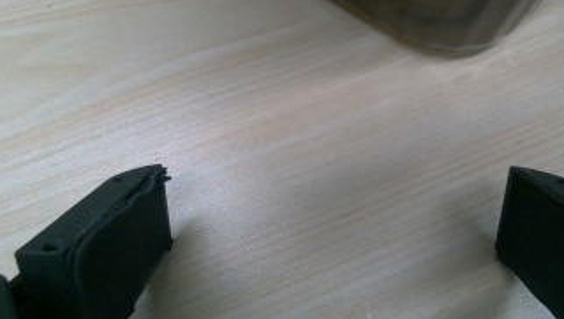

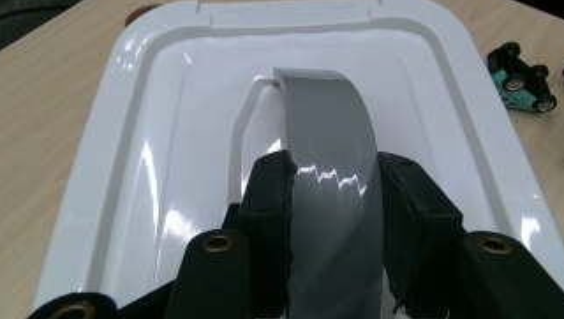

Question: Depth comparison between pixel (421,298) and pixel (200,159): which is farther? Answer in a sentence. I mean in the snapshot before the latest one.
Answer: It would be pixel (200,159).

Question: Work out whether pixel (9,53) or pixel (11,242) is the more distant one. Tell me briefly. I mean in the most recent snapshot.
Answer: Farther: pixel (9,53)

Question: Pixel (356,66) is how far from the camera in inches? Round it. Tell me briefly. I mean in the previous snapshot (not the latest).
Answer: About 5 inches from the camera.

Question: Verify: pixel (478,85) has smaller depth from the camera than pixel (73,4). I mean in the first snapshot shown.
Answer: Yes

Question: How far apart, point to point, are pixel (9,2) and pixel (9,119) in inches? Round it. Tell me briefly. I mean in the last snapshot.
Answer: Approximately 58 inches.

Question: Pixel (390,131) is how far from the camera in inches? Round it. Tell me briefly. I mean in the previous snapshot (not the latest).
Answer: About 5 inches.

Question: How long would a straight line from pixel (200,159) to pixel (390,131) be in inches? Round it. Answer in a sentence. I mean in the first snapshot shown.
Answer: I'd say 2 inches.

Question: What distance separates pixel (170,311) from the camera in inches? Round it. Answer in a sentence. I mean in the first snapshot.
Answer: It's roughly 4 inches from the lens.

